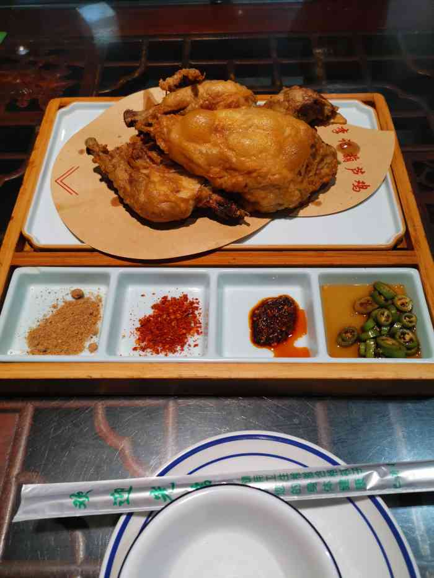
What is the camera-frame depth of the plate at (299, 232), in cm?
43.6
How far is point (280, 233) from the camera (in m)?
0.43
